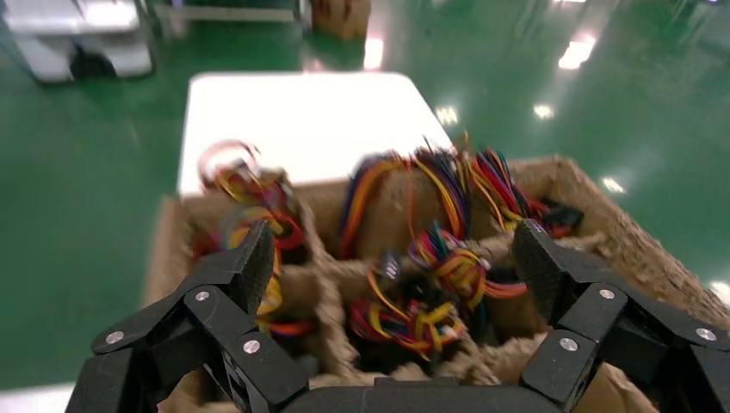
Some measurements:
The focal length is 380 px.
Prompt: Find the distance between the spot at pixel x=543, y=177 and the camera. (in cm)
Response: about 39.6 cm

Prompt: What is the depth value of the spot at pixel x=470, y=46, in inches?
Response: about 106.4 in

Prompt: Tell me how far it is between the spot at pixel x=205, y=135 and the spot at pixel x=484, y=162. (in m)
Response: about 0.602 m

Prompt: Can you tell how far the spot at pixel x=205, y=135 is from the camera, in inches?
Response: about 29.6 in

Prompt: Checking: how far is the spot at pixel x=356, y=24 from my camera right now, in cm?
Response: about 259.1 cm

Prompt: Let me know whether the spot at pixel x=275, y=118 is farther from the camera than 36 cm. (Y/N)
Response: Y

